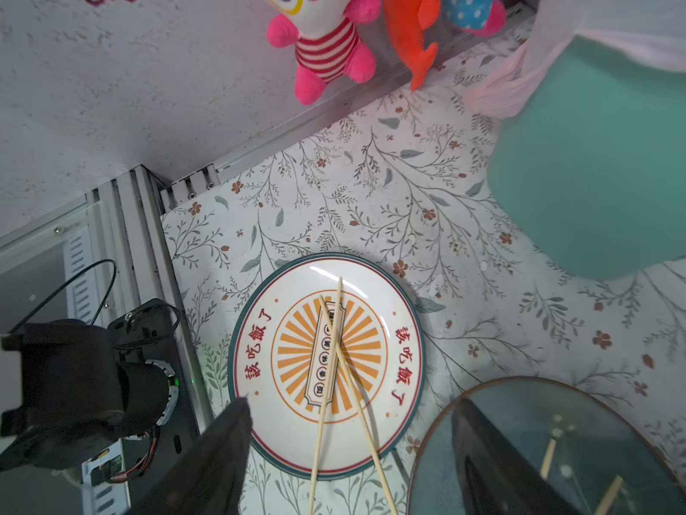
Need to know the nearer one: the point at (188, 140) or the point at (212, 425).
The point at (212, 425)

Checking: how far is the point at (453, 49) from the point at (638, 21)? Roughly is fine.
38 cm

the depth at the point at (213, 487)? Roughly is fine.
7 cm

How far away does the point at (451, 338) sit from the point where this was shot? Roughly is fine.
30 cm

